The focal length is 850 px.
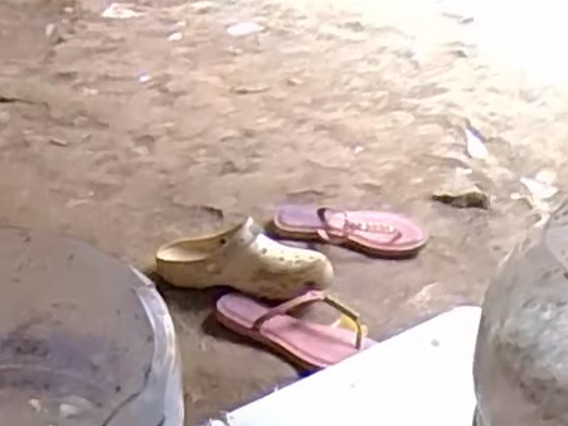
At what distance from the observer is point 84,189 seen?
1.405 meters

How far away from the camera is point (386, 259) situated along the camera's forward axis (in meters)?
1.240

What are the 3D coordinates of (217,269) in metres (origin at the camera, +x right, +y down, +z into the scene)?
(-0.088, 0.075, 1.117)

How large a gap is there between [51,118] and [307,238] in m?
0.682

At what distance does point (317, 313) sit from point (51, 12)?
4.598 ft

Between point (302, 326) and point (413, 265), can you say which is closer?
point (302, 326)

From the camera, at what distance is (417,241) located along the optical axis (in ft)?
4.054

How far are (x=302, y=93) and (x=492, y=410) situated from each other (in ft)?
4.135

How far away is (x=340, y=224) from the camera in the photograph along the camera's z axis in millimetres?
1233

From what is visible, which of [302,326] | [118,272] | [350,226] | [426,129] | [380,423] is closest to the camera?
[118,272]

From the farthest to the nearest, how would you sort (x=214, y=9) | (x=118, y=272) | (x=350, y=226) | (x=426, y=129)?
(x=214, y=9) > (x=426, y=129) > (x=350, y=226) > (x=118, y=272)

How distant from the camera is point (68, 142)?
1.579m

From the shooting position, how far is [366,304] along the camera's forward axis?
1138 millimetres

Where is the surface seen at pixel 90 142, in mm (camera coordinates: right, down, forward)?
(-356, -129, 1553)

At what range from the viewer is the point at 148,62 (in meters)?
1.836

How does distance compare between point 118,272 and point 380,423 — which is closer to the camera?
point 118,272

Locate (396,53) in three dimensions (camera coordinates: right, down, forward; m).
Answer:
(0.244, -0.346, 1.873)

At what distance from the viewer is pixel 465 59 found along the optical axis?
6.334ft

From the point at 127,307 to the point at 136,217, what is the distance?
0.785m

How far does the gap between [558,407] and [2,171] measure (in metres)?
1.163

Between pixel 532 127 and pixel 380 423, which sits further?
pixel 532 127

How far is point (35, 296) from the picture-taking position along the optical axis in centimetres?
57.2

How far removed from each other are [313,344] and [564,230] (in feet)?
1.628
